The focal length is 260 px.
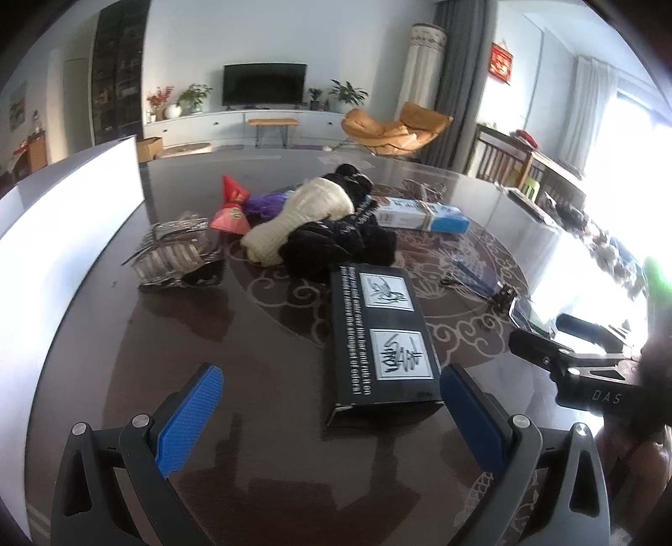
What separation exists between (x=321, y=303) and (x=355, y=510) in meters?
0.145

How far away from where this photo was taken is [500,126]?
6.721ft

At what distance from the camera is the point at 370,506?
0.318ft

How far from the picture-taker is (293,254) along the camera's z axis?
17.2 centimetres

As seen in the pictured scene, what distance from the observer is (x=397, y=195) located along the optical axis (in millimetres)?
365

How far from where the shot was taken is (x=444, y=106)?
2.221 metres

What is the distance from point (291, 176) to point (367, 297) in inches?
11.48

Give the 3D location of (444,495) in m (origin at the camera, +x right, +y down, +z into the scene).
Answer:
(0.065, 0.115, 0.099)

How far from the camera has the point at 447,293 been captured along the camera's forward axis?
8.80 inches

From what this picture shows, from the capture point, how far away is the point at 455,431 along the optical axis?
0.424 ft

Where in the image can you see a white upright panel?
[63,251]

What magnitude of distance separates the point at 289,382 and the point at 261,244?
119 mm

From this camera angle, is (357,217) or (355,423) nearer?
(355,423)

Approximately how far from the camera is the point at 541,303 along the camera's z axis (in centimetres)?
22.4

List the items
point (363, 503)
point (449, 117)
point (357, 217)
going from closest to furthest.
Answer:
point (363, 503) < point (357, 217) < point (449, 117)

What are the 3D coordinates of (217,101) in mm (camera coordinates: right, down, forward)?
(-1194, -2020, 2051)

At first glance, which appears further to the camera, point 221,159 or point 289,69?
point 289,69

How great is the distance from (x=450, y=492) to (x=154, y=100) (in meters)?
3.439
